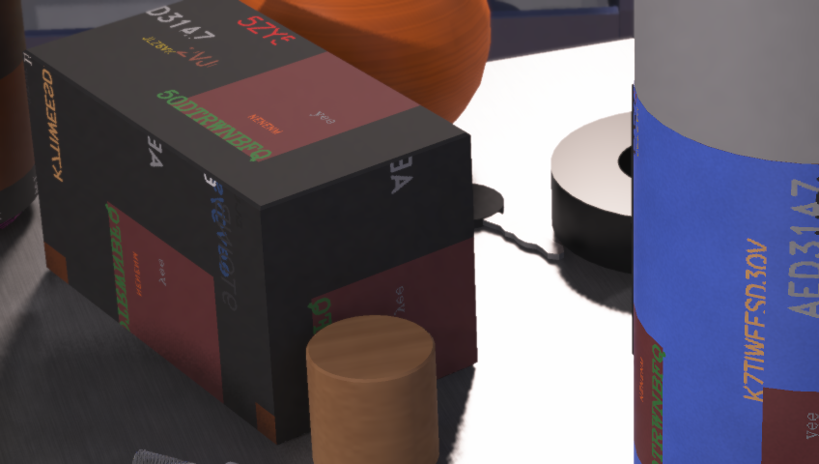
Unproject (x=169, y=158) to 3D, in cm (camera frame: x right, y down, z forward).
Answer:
(-6.3, -1.9, 75.4)

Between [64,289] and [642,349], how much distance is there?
0.27m

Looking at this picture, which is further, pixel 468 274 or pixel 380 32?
pixel 380 32

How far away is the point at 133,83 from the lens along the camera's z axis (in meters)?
0.79

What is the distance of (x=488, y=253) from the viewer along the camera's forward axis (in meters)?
0.84

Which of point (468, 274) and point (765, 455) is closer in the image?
point (765, 455)

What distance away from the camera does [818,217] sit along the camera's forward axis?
1.854ft

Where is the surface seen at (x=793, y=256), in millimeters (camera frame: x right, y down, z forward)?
(76, 5, 570)

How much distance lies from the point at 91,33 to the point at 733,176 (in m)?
0.30

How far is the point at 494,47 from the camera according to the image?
2.07m

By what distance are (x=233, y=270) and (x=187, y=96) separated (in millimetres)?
60

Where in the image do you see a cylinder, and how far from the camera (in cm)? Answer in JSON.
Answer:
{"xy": [373, 392], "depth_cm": 72.1}

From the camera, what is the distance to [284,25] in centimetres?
85.6

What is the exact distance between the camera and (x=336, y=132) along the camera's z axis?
756mm

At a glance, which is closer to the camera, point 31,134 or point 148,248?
point 148,248

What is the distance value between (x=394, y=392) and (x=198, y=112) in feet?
0.33

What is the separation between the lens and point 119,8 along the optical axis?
234.8cm

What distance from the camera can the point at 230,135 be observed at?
2.483 ft
